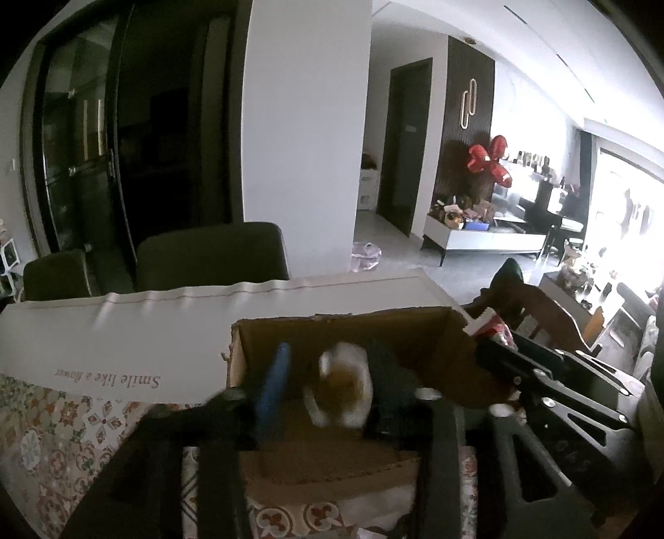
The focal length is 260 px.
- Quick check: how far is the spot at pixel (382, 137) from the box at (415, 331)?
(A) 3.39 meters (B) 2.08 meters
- (A) 3.39 meters
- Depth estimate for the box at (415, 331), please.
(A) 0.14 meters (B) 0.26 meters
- (B) 0.26 meters
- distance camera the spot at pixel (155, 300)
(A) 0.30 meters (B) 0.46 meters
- (B) 0.46 meters
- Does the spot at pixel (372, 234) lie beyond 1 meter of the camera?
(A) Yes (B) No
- (A) Yes
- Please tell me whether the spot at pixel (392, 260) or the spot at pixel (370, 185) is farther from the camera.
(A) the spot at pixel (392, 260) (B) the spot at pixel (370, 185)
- (B) the spot at pixel (370, 185)
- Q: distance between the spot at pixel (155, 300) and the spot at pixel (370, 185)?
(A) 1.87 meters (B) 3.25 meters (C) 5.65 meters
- (B) 3.25 meters
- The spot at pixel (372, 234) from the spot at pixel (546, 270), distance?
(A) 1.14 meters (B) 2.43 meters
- (B) 2.43 meters
